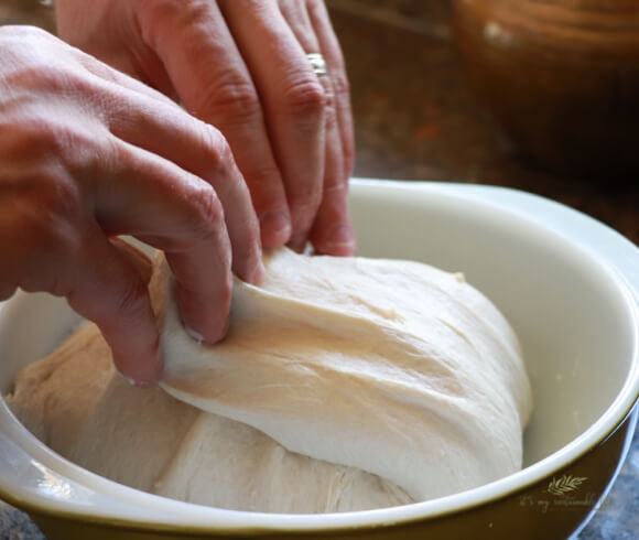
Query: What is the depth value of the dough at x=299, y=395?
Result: ~46.8 cm
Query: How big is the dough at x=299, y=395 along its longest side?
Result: ~20.0 cm
